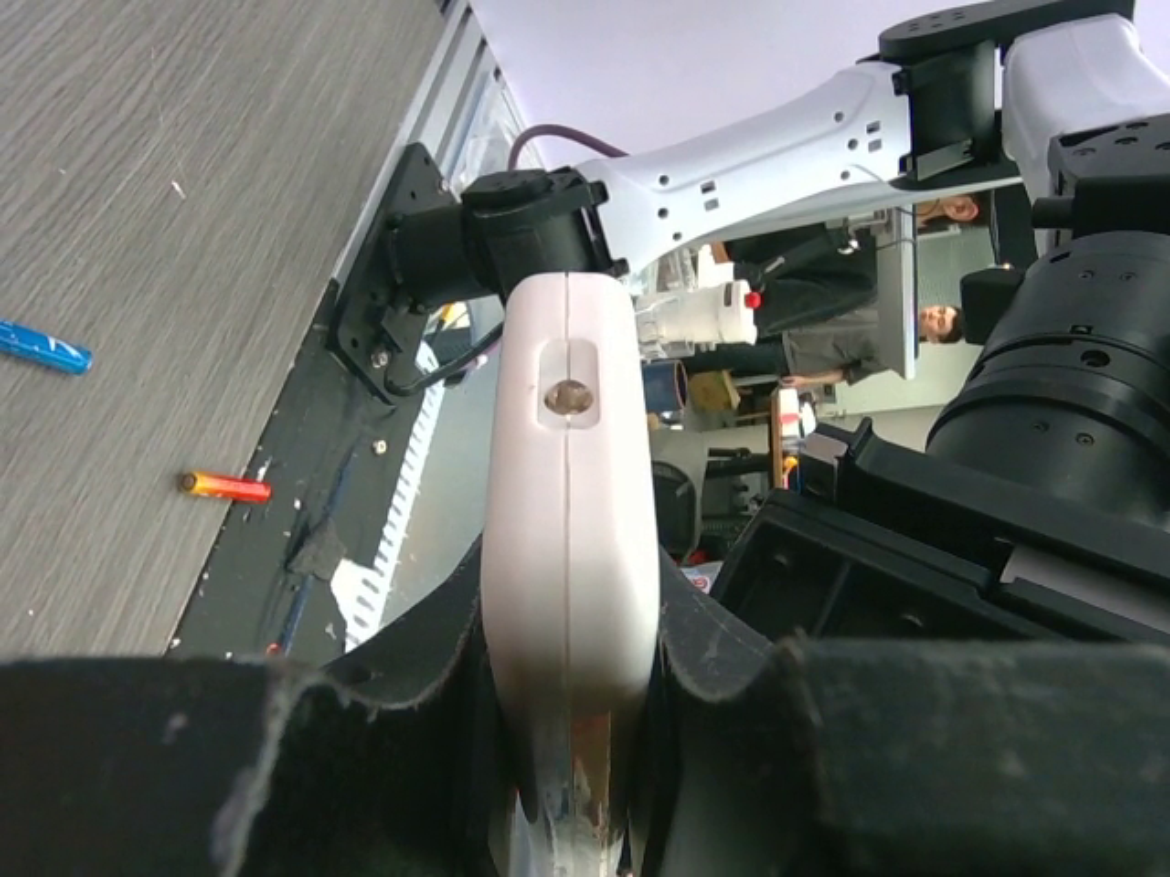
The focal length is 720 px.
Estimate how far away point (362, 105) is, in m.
0.473
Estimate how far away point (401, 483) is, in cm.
46.7
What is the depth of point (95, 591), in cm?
27.3
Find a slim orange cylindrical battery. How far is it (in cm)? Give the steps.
Position in the image: (196, 483)
Opposite edges: (179, 481), (272, 493)
Size in the image = sqrt((272 - 179)^2 + (493 - 481)^2) = 94 px
True size ≈ 4.4 cm
Distance from the camera = focal length * true size / size in the image = 720 * 4.4 / 94 = 33.7 cm
